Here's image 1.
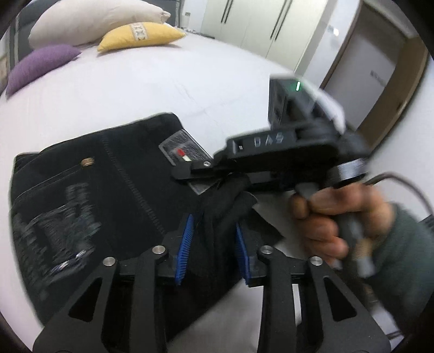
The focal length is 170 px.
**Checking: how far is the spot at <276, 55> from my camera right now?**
207.6 cm.

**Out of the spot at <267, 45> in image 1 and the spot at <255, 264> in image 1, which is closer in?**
The spot at <255, 264> in image 1.

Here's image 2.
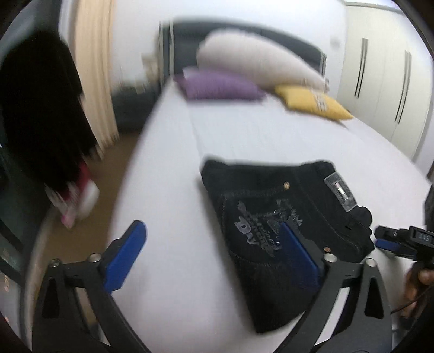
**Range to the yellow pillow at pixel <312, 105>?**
74.2 cm.

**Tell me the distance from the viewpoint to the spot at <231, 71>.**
105.4 cm.

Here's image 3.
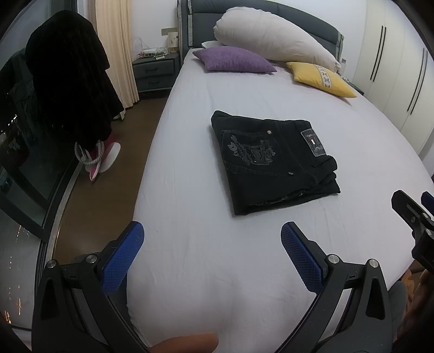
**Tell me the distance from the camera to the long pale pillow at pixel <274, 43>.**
89.1 cm.

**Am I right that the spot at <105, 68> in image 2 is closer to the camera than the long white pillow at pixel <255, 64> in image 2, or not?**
No.

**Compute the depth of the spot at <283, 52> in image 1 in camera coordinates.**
199.4 cm.

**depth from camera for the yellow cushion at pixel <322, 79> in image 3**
66.3 cm.

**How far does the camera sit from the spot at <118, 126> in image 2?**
158.0 cm.

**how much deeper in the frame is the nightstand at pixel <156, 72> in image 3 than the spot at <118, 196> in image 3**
43.4 cm.

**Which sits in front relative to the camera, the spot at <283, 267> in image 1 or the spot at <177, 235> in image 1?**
The spot at <283, 267> in image 1.

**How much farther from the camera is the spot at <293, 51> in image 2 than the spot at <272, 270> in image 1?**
138.1 cm.

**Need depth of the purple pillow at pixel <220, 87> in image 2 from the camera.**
69.8 cm.

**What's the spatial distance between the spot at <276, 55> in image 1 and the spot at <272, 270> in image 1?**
306.9 cm.

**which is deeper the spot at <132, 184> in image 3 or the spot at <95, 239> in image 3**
The spot at <132, 184> in image 3.

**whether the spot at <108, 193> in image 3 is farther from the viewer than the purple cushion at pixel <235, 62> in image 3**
Yes.

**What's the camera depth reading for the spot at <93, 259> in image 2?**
6.4 cm.

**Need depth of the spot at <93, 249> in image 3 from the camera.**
77.1 cm.

